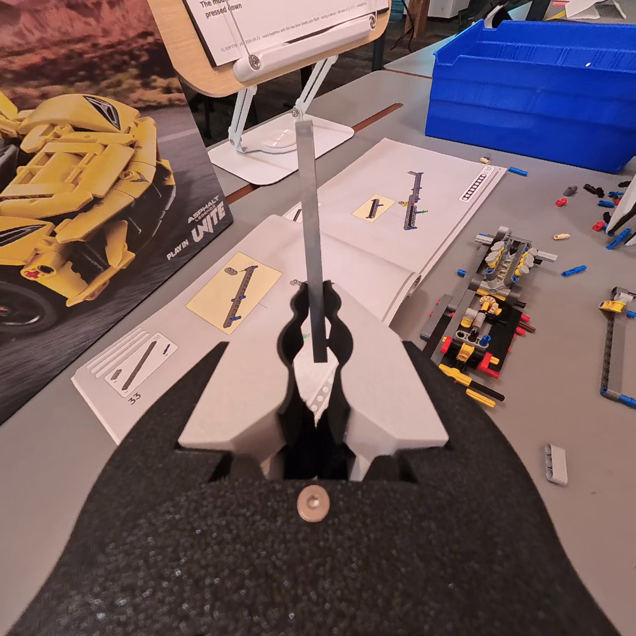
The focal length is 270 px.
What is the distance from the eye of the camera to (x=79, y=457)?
0.197 meters

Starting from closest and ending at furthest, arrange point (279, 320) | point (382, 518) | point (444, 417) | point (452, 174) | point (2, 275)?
point (382, 518), point (444, 417), point (279, 320), point (2, 275), point (452, 174)

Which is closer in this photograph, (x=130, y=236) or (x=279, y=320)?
(x=279, y=320)

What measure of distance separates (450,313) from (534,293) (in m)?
0.089

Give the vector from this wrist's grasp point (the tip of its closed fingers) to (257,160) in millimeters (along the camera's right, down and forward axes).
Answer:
(-96, -237, 274)

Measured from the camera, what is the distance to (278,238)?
304 mm

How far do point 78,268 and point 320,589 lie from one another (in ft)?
0.904

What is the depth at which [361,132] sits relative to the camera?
0.467m

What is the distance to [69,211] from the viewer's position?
0.199 meters

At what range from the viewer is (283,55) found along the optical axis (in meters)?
0.284

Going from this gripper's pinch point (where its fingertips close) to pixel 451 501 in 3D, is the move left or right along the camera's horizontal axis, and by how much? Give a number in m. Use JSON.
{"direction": "right", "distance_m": 0.025}

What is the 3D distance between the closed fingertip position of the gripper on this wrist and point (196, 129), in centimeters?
23.1

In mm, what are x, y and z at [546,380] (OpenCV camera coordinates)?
(178, 49, 208)

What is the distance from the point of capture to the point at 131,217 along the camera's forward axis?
237 millimetres

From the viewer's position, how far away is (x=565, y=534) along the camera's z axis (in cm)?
15.7

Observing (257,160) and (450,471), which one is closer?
(450,471)

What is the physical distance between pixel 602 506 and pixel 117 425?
0.335m

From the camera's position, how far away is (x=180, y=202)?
27.1 centimetres

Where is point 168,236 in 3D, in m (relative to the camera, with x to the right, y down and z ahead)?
(-0.154, -0.084, 0.273)

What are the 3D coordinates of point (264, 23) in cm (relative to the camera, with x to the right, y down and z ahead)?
(-5.6, -30.8, 27.9)

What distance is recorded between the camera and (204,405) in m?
0.073

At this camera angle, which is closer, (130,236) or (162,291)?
(130,236)

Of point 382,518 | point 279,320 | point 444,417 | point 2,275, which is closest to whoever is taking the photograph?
point 382,518

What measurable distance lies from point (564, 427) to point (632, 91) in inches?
15.12

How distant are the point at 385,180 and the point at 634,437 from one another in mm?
357

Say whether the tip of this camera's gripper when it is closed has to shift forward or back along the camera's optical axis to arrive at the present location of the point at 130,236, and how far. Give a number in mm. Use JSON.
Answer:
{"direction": "forward", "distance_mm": 89}

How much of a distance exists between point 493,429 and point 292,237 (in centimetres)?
27.3
